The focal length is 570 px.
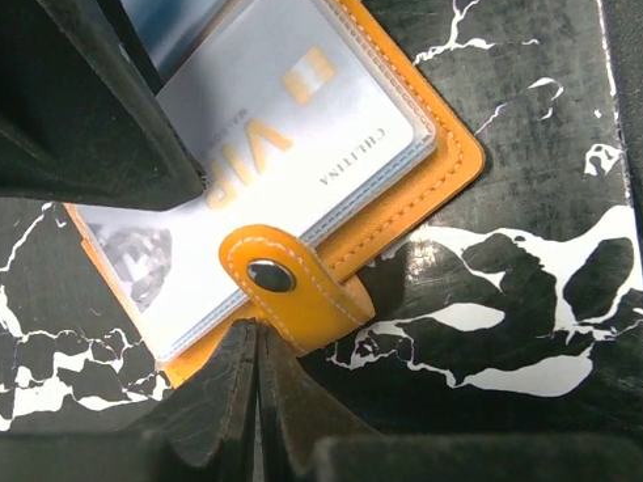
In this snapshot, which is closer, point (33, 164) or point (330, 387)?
point (33, 164)

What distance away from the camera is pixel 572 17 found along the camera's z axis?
0.402 ft

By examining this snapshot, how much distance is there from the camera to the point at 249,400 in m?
0.099

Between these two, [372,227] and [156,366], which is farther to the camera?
[156,366]

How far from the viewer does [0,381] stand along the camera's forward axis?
0.191m

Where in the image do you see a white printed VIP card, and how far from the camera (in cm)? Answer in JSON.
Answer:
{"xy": [311, 122], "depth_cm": 13.1}

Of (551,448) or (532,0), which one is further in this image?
(532,0)

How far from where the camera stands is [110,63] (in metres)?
0.095

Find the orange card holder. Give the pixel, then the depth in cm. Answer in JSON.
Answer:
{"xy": [434, 166], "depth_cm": 13.0}

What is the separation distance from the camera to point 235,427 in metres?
0.080

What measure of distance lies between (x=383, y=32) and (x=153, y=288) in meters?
0.086

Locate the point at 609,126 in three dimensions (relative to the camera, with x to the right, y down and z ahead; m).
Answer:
(0.058, -0.023, 0.121)

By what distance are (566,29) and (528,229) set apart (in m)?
0.042

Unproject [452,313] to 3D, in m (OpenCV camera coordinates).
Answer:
(0.030, 0.017, 0.134)

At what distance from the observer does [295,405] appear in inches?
3.47

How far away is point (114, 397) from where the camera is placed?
172mm

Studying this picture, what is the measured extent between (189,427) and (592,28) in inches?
4.32

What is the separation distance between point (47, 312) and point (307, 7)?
12.7 cm

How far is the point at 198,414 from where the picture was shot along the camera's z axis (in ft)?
0.272
